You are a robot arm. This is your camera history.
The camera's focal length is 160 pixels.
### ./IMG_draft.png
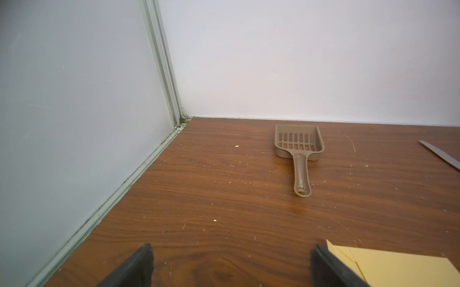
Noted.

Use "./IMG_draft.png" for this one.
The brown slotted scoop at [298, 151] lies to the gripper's right.
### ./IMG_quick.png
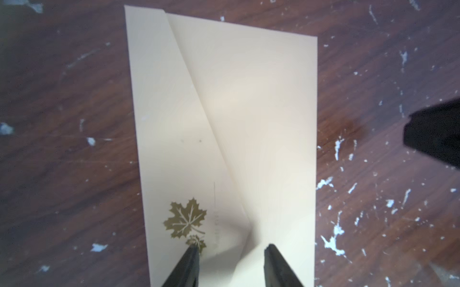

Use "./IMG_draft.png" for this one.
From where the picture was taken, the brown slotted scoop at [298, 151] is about 29.8 cm away.
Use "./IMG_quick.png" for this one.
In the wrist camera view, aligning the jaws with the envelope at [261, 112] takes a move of 1.9 cm right and 6.3 cm up.
